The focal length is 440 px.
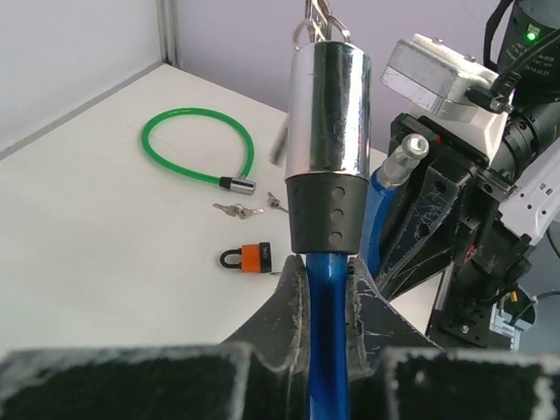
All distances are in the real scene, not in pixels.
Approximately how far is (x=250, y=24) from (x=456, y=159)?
30.54 inches

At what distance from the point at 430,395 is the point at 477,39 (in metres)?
0.819

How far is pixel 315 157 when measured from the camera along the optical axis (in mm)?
116

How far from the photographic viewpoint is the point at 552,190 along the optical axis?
0.493m

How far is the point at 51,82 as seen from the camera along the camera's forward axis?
80.0 centimetres

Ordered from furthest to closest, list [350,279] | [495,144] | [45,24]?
[45,24] → [495,144] → [350,279]

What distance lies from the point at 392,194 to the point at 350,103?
155mm

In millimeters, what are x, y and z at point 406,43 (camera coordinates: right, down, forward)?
(60, -79, 201)

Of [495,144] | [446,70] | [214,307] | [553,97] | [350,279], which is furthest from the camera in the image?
[214,307]

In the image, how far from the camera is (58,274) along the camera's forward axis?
23.93 inches

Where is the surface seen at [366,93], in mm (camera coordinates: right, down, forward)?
(24, -33, 121)

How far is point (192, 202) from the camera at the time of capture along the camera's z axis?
720 mm

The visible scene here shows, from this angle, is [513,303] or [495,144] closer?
[495,144]

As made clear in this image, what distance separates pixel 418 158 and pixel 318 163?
0.458 ft

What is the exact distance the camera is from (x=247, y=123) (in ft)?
2.895

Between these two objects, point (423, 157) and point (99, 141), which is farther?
point (99, 141)

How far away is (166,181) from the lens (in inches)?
29.47

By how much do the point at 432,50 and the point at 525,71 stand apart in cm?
7.9

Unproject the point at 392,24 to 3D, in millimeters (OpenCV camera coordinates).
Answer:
(204, -335, 768)

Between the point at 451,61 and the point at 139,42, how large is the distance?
88.5cm

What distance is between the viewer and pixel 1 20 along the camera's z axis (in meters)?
0.680

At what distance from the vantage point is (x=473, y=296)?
609 mm

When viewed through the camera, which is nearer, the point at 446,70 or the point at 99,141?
the point at 446,70
